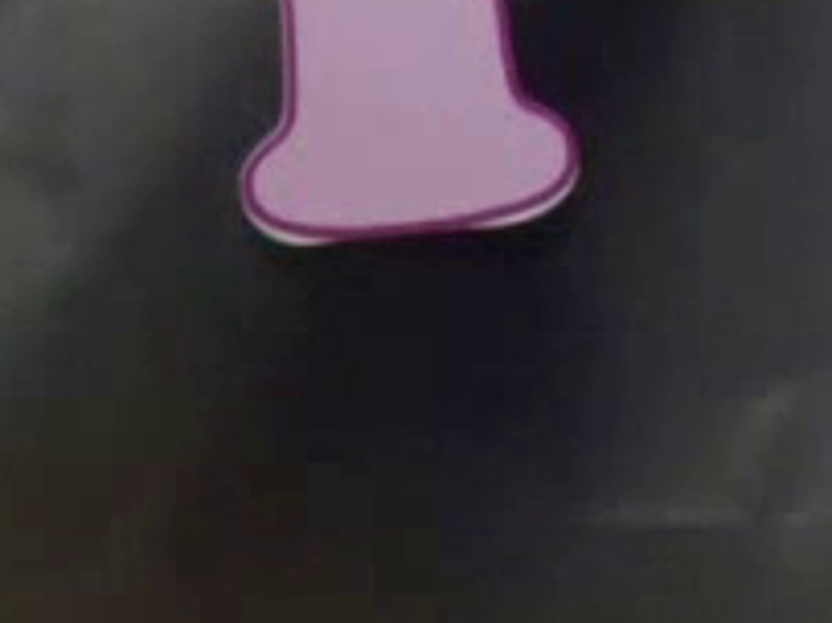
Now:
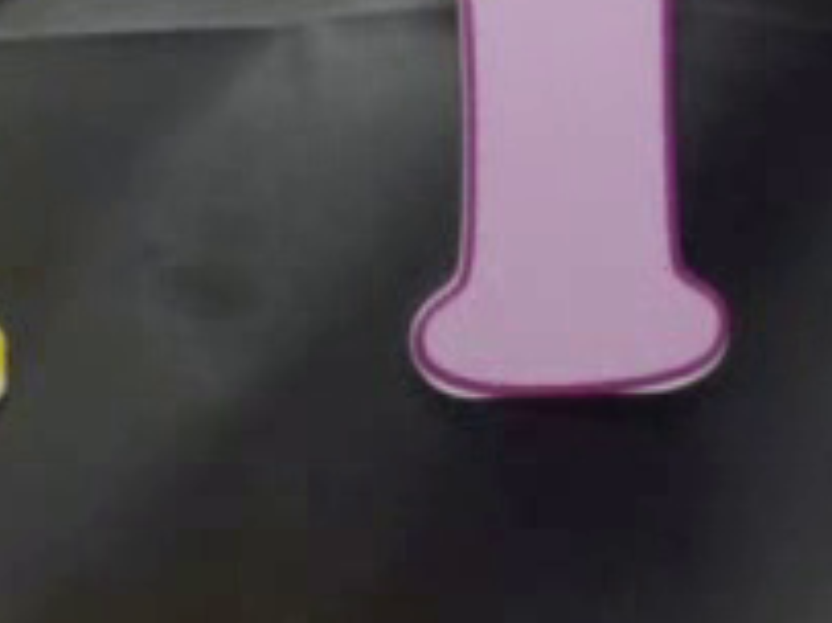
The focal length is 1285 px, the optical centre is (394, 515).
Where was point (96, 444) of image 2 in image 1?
out of view
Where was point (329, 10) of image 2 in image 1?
out of view
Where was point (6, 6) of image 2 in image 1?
out of view
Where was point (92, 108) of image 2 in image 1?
out of view
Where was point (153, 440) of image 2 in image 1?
out of view
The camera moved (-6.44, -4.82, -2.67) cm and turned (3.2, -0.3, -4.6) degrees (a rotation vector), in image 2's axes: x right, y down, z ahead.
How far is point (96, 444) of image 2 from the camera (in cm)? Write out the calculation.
In image 1: out of view, so can't triangulate
Depth ≈ 66.2 cm
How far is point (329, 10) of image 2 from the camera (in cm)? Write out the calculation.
In image 1: out of view, so can't triangulate
Depth ≈ 62.7 cm
